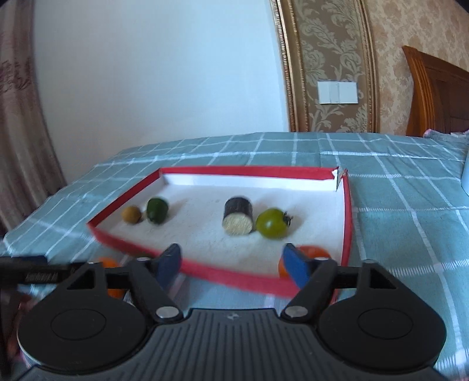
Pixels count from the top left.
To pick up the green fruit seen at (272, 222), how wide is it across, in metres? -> 0.034
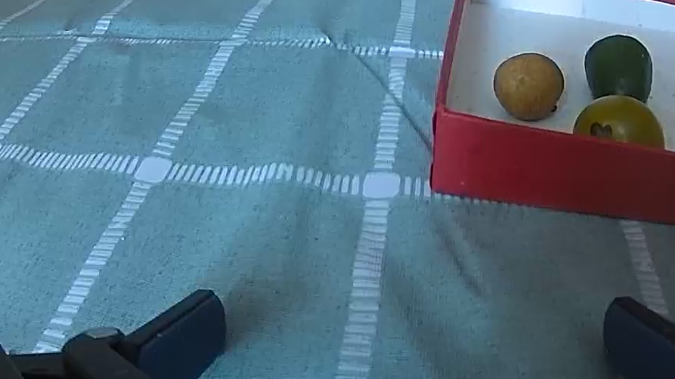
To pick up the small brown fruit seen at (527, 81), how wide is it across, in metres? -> 0.028
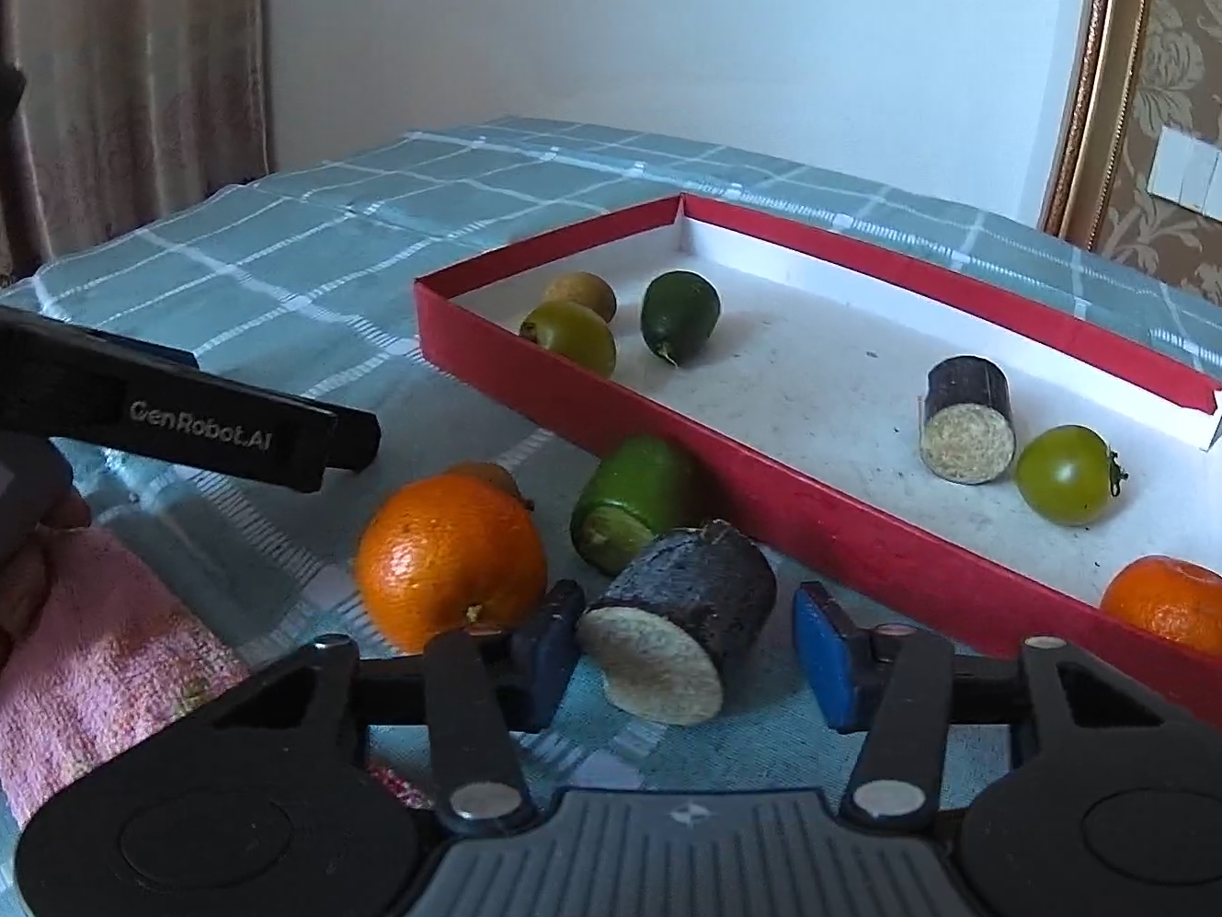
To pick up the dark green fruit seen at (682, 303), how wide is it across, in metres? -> 0.030
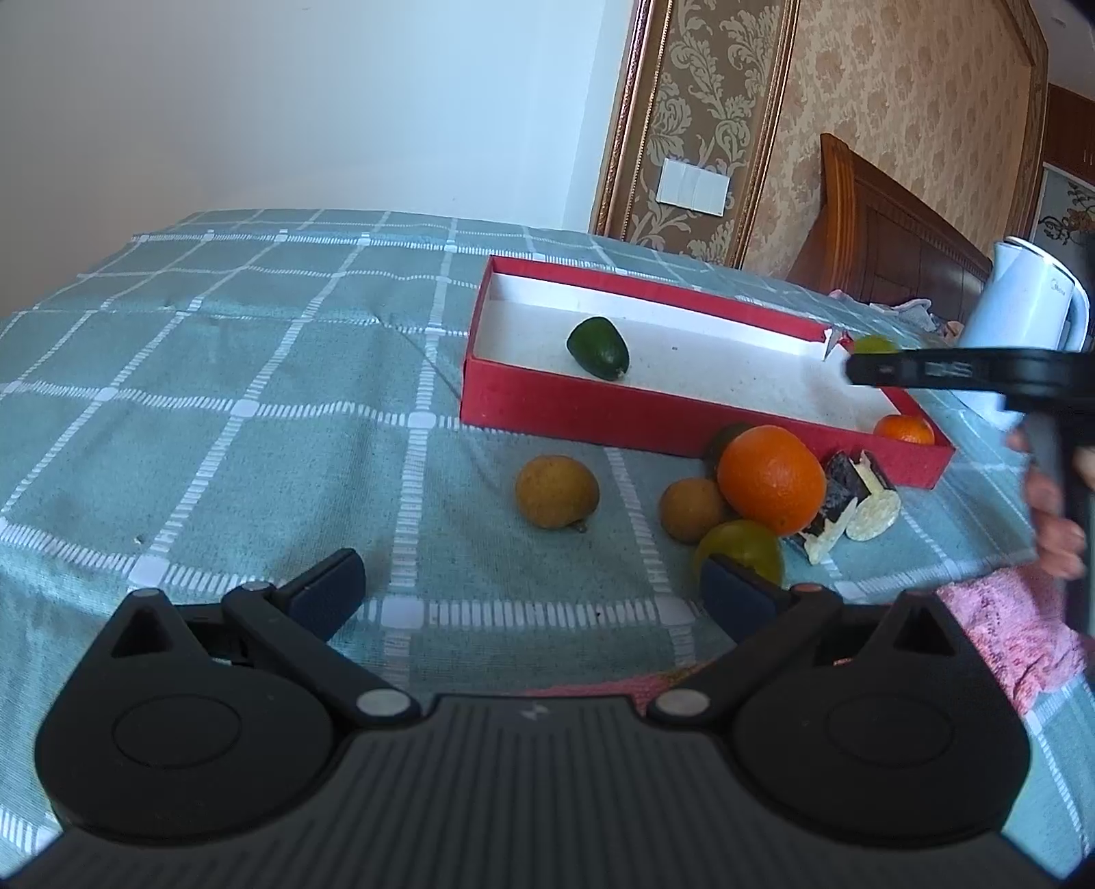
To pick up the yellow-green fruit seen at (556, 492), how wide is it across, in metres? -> 0.030
